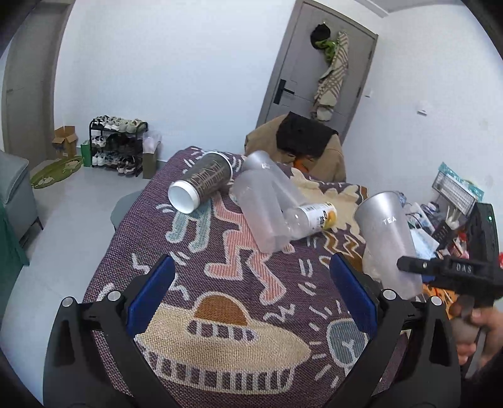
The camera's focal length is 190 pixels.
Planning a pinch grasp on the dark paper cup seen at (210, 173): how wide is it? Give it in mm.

67 mm

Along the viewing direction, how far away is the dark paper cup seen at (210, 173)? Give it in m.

0.369 m

